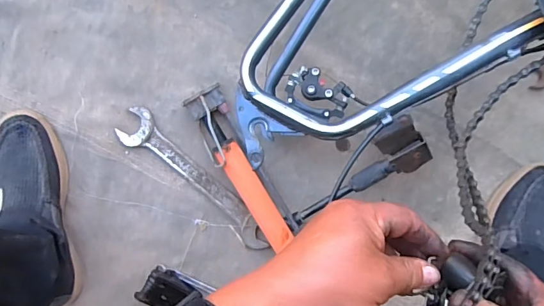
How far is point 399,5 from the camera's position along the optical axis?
61.2 cm

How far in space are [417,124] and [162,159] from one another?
1.238ft

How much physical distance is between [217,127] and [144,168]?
0.405 ft

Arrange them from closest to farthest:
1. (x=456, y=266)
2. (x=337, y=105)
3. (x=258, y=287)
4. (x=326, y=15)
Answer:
(x=258, y=287) → (x=456, y=266) → (x=337, y=105) → (x=326, y=15)

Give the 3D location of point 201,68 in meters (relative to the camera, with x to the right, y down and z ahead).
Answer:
(-0.100, -0.120, 0.601)

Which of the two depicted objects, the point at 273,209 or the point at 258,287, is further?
the point at 273,209

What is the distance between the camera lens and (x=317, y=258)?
26.4 cm

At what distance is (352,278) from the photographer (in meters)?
0.26

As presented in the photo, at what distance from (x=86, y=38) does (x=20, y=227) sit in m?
0.26

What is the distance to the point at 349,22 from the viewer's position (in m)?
0.61

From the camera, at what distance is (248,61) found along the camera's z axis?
1.379 ft

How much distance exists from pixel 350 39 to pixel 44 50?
1.395ft

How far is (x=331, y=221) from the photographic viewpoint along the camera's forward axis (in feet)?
0.92

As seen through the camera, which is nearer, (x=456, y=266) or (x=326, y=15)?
(x=456, y=266)

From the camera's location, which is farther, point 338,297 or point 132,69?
point 132,69

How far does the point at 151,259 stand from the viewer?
0.62 meters

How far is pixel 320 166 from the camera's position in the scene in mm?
629

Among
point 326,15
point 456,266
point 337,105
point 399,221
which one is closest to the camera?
point 399,221

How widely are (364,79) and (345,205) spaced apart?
1.206ft

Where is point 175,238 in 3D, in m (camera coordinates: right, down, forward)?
(-0.141, 0.124, 0.615)

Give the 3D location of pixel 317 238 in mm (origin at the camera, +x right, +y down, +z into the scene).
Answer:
(30, 55, 273)

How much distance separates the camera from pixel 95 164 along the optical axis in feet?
1.95

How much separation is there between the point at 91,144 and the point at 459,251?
482 mm
